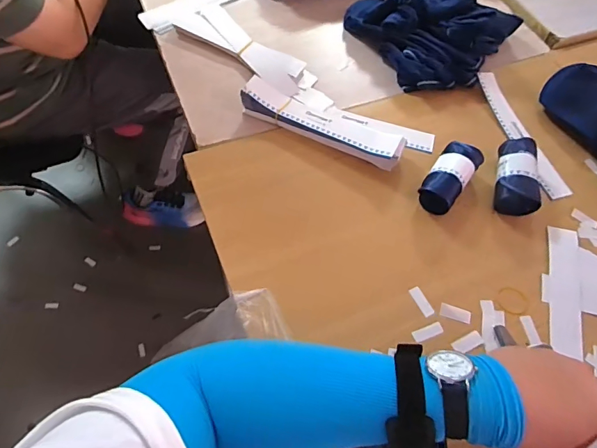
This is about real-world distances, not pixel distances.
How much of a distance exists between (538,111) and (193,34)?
1.728 feet

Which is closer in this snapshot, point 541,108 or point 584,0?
point 541,108

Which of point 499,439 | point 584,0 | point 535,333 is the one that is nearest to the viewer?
point 499,439

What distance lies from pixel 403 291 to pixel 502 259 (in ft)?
0.43

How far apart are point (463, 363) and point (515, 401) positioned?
0.04 m

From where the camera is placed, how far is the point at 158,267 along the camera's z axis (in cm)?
124.4

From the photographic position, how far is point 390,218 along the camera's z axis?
0.51m

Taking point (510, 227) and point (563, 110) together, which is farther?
point (563, 110)

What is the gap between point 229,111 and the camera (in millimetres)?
585

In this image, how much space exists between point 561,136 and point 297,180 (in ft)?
1.27

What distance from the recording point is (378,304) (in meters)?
0.46

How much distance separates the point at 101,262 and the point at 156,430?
1.07m

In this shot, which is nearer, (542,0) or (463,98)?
(463,98)

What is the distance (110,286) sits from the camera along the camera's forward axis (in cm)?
122.1

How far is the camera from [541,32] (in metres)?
0.69

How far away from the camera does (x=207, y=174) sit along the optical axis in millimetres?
512

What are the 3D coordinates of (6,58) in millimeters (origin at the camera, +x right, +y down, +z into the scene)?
(-533, -302, 763)

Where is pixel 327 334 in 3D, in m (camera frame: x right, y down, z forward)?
(0.031, 0.120, 0.451)

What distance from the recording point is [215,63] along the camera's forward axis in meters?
0.61

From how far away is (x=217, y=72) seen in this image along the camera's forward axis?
1.987 feet

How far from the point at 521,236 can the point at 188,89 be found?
479 mm

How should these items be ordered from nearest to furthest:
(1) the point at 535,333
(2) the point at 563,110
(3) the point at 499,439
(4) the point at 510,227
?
1. (3) the point at 499,439
2. (1) the point at 535,333
3. (4) the point at 510,227
4. (2) the point at 563,110

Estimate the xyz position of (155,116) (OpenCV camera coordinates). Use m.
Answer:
(-0.350, -0.263, 1.022)
